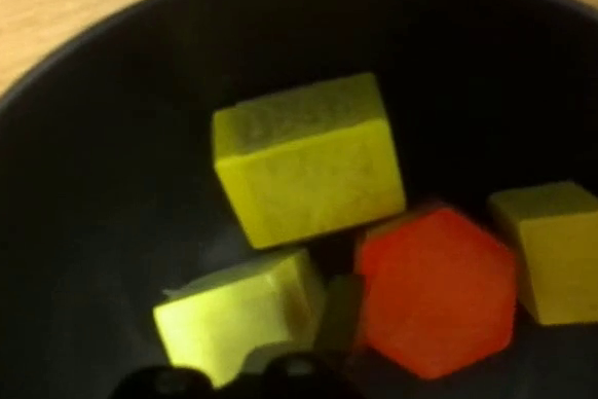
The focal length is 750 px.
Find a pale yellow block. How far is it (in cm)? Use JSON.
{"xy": [555, 220], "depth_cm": 15.9}
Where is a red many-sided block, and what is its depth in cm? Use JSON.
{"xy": [436, 266], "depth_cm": 16.2}
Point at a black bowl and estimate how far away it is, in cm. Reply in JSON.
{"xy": [70, 222], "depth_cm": 16.2}
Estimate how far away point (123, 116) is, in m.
0.149
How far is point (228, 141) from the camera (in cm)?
15.6
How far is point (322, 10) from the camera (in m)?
0.138
